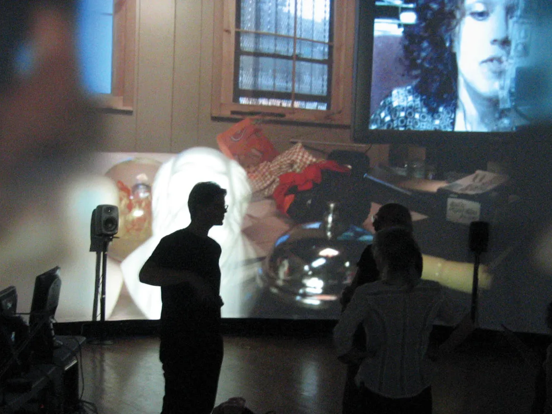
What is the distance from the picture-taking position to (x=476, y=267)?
6.38 meters

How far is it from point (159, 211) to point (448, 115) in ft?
9.65

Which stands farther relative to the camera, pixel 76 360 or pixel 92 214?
pixel 92 214

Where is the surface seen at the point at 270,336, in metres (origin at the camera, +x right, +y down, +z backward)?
(-0.06, 1.30, -6.84)

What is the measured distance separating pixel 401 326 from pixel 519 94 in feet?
16.3

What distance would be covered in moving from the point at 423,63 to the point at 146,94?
2.69 metres

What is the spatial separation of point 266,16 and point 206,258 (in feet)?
15.0

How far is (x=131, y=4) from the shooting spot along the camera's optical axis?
6418 millimetres

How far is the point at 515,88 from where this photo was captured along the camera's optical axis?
645 cm

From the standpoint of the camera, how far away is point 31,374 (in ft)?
9.54

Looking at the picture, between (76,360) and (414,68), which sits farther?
(414,68)

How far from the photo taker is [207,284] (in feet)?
8.26

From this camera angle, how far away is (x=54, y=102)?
20.2 feet

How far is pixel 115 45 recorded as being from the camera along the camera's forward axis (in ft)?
20.9

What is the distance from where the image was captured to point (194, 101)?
6633 mm

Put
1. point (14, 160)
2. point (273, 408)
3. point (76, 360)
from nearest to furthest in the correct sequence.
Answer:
1. point (76, 360)
2. point (273, 408)
3. point (14, 160)

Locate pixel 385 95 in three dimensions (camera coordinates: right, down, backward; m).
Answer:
(1.09, -1.10, -6.72)

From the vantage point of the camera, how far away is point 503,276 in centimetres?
660

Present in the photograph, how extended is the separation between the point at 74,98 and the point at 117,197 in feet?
3.19

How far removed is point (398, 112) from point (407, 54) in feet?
1.86

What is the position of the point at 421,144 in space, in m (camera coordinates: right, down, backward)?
(1.45, -0.62, -6.71)

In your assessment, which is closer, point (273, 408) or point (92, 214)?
point (273, 408)

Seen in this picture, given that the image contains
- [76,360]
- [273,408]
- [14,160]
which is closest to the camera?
[76,360]
